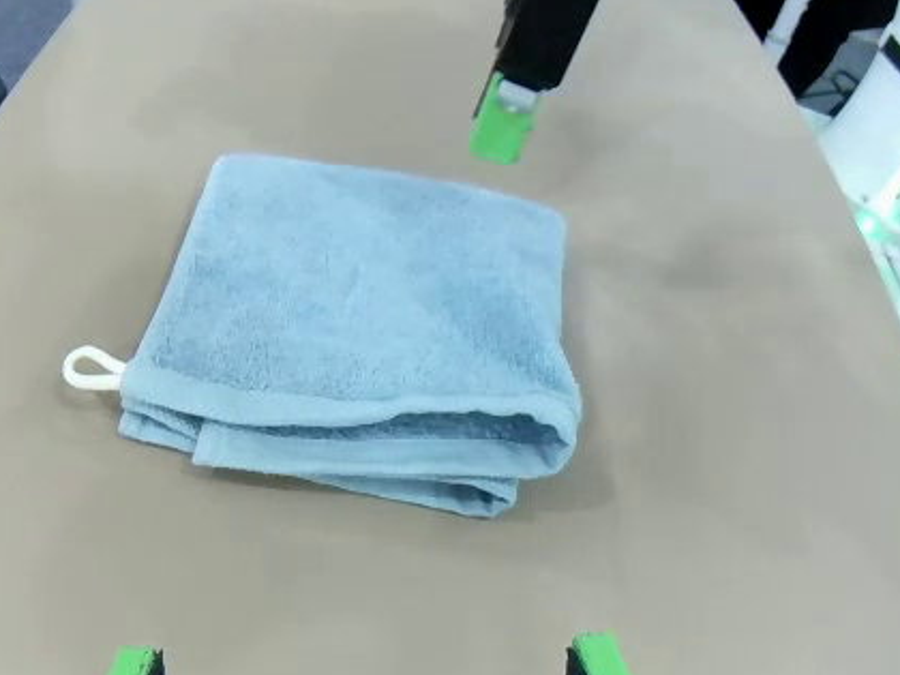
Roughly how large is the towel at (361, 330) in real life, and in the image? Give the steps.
Physical span ≈ 19.1 cm
Opposite edges: (165, 293), (567, 369)
Span in the image = √((567 − 165)² + (369 − 293)²) = 409 px
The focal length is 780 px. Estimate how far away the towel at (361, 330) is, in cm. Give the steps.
Distance from the camera = focal length × physical span / span in the image = 780 × 19.1 / 409 = 36.4 cm
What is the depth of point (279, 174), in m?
0.409
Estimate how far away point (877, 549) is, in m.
0.325
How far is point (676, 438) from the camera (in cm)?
34.5
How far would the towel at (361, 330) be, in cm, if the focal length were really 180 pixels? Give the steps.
Distance from the camera = focal length × physical span / span in the image = 180 × 19.1 / 409 = 8.4 cm
